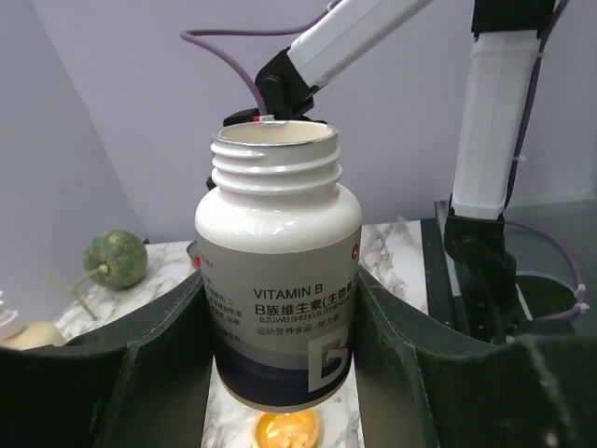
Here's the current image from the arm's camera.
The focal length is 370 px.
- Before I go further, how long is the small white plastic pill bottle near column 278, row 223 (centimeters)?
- Around 9.0 centimeters.
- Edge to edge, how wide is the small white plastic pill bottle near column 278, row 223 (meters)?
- Around 0.045 meters.
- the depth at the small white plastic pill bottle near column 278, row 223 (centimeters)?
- Around 9.1 centimeters.
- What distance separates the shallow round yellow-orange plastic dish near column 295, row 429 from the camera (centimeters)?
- Around 39.5 centimeters.
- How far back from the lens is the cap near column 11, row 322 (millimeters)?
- Around 452 millimeters.
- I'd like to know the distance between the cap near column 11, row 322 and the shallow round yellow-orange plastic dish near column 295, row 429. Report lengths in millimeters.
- Around 375 millimeters.
